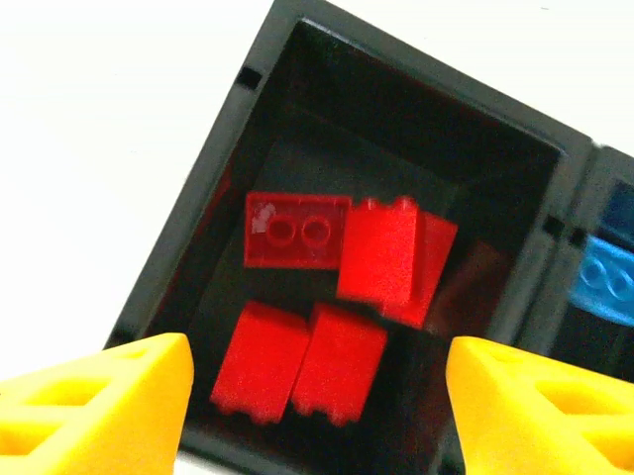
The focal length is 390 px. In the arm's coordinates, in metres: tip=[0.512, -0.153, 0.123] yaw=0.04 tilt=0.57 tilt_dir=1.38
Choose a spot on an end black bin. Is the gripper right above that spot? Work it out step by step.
End black bin: pixel (198, 229)
Spot straight below the gripper: (291, 301)
Error right in the image: about -0.035 m
Error up in the image: about 0.032 m
Image right, in the arm's axes = (cos(yaw), sin(yaw)) = (cos(0.04), sin(0.04)) = (0.999, 0.040)
Image up, in the arm's axes = (-sin(yaw), cos(yaw)) = (-0.040, 0.999)
Move = error right * image right + error up * image up = -0.035 * (0.999, 0.040) + 0.032 * (-0.040, 0.999) = (-0.036, 0.031) m
Goal = tip + move = (0.512, -0.153) + (-0.036, 0.031) = (0.476, -0.122) m
Length of the move = sqrt((-0.036)^2 + 0.031^2) = 0.048 m
Lined up (within 0.02 m)? 0.048 >= 0.02, so no
